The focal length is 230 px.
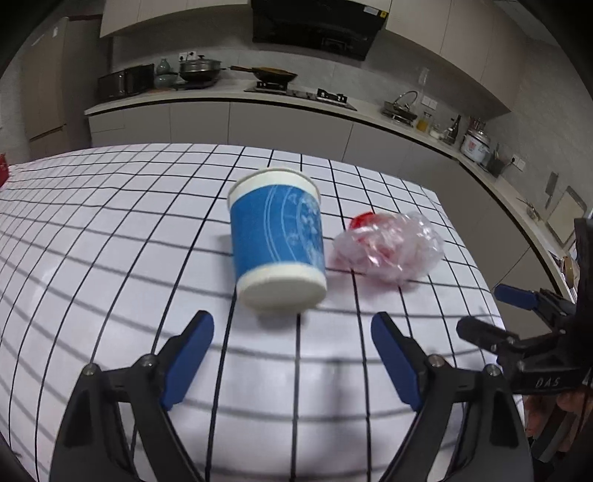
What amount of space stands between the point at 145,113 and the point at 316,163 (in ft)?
5.066

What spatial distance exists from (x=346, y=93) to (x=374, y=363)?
1.967 m

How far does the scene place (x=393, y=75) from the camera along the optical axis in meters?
1.282

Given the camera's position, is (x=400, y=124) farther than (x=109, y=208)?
Yes

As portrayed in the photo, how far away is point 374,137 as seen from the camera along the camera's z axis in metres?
1.241

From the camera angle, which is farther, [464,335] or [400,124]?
[400,124]

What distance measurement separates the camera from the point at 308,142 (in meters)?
1.312

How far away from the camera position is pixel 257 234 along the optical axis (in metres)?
0.130

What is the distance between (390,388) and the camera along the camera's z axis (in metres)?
0.123

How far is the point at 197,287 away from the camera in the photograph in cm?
15.4

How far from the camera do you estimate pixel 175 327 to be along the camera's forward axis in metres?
0.129

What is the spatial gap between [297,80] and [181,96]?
2.996 feet

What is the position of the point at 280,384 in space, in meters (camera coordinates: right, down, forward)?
(-0.006, 0.077, 0.118)

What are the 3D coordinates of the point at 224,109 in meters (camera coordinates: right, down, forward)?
(-0.403, -0.887, 1.150)

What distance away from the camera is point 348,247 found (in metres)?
0.154

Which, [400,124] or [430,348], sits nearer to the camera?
[430,348]

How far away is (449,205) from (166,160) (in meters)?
1.742

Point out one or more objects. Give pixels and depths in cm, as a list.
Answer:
- white tiled counter (111, 260): 15.2 cm
